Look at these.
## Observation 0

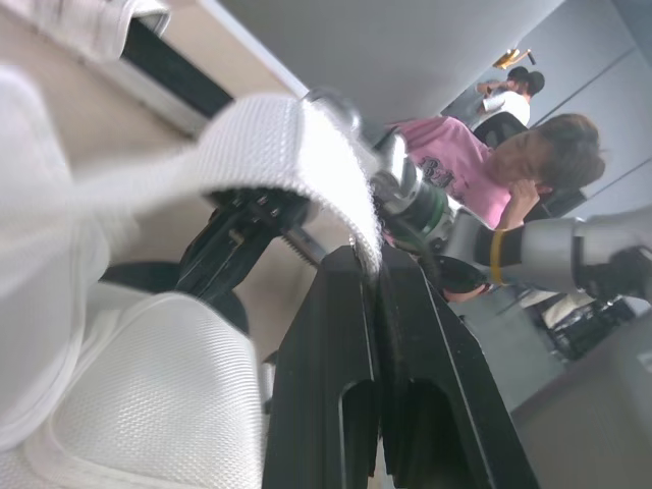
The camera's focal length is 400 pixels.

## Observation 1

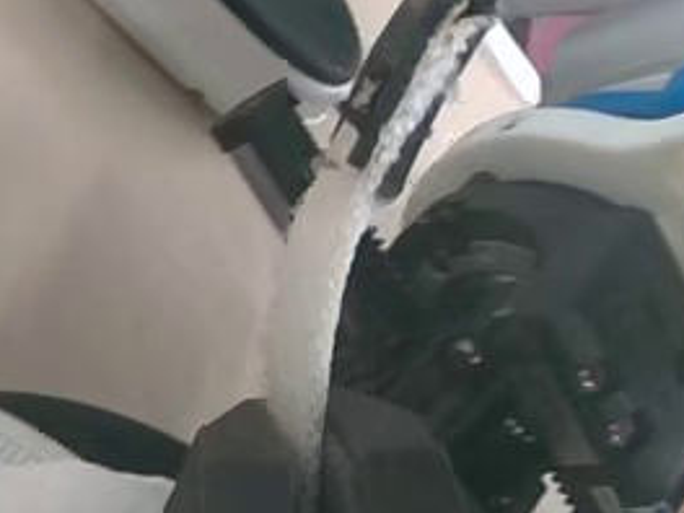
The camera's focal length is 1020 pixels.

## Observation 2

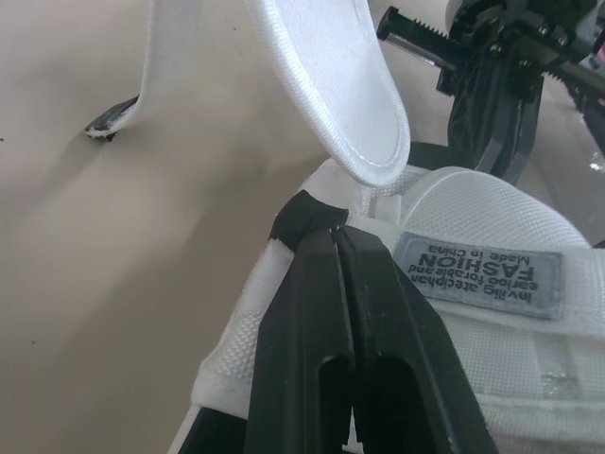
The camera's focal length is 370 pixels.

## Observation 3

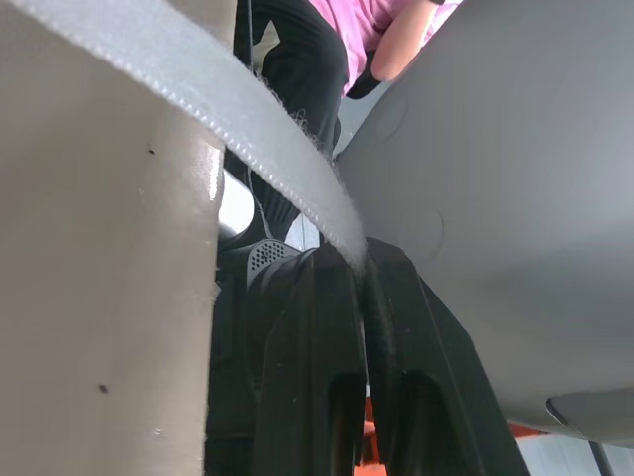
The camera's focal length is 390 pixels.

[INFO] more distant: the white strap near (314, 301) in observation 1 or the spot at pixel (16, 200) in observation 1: the spot at pixel (16, 200) in observation 1
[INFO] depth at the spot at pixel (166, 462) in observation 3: 86 mm
